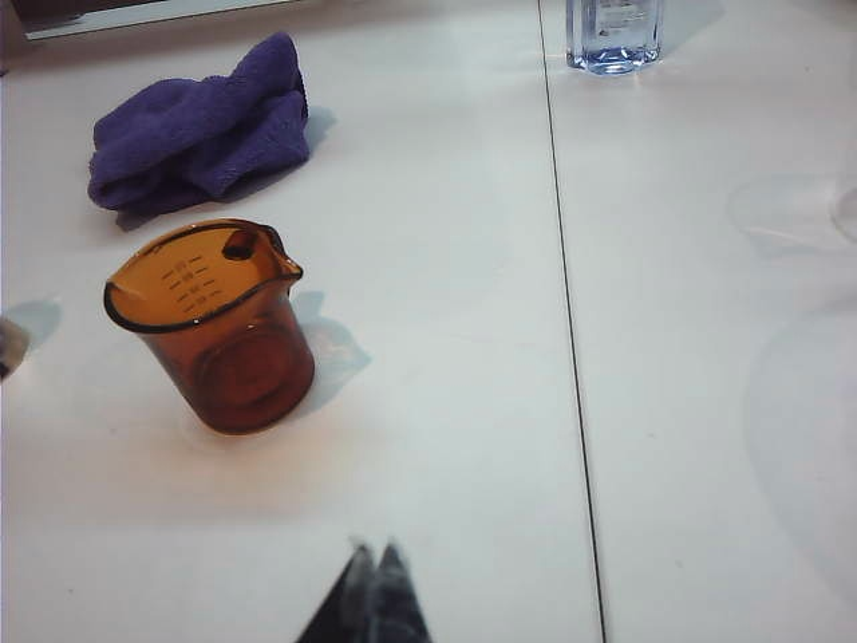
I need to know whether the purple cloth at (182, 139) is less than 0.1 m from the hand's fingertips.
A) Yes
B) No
B
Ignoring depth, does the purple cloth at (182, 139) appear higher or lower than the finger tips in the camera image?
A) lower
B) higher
B
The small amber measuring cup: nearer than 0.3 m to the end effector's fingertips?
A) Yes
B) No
A
